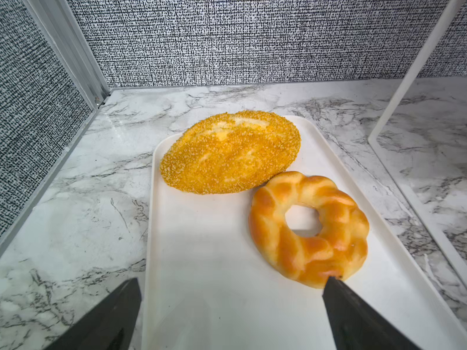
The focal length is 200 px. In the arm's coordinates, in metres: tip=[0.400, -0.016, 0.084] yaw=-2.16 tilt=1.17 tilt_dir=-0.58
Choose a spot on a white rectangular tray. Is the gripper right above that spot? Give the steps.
White rectangular tray: at (219, 300)
Going straight down, the gripper lands at: (230, 312)
Gap right in the picture ~ -0.009 m
Gap up in the picture ~ 0.007 m
Picture right, in the arm's axes = (cos(yaw), sin(yaw)) = (cos(-2.16), sin(-2.16)) = (-0.556, -0.831)
Picture up, in the arm's axes = (-sin(yaw), cos(yaw)) = (0.831, -0.556)
Move = gap right * picture right + gap up * picture up = -0.009 * (-0.556, -0.831) + 0.007 * (0.831, -0.556) = (0.011, 0.004) m
Goal = tip + move = (0.400, -0.016) + (0.011, 0.004) = (0.411, -0.012) m
Length of the move = sqrt(0.011**2 + 0.004**2) = 0.012 m
Lined up (within 0.02 m)? 0.012 < 0.02, so yes
